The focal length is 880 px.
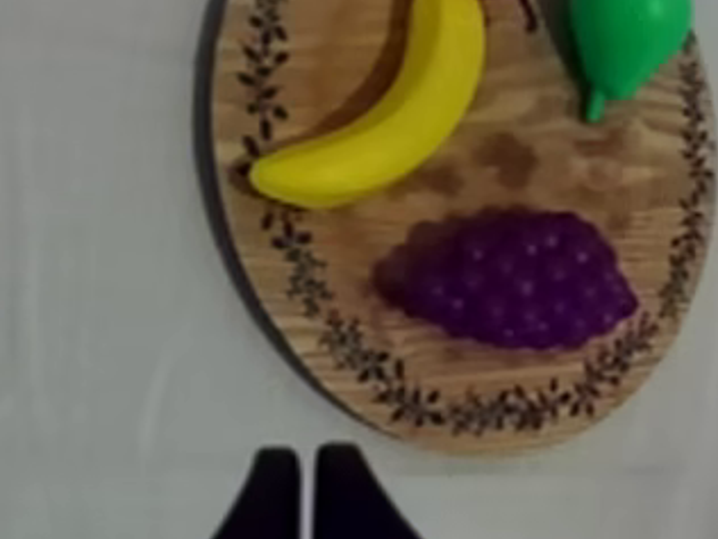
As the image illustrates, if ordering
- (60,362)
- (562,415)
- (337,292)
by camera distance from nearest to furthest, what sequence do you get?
(60,362), (337,292), (562,415)

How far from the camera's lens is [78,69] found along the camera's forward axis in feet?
1.152

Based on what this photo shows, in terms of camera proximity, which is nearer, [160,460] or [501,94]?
[160,460]

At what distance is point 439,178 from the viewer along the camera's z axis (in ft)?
1.419

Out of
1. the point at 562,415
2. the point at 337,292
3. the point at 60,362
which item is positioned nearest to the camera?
the point at 60,362

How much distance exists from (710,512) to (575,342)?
20.9 cm

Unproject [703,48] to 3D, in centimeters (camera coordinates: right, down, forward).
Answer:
(23.1, -14.8, 54.4)

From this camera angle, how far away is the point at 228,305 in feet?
1.248

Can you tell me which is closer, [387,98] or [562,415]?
[387,98]

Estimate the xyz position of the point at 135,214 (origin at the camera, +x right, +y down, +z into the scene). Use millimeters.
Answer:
(-93, -23, 361)

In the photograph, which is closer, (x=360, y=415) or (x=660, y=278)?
(x=360, y=415)

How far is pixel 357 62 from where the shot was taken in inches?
16.07

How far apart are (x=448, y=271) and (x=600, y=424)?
16.0cm

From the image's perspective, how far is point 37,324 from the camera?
0.338 meters

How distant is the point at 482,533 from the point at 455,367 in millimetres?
93

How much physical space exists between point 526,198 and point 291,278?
14.4cm

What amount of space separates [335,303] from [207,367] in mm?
64

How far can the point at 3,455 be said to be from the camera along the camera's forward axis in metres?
0.328

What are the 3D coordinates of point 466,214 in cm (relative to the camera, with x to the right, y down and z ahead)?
(5.4, -2.7, 44.0)

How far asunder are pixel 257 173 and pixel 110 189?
6.2 cm

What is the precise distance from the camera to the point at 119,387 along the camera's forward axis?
13.93 inches

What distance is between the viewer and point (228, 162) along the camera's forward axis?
0.368 meters

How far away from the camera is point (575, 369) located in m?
0.465
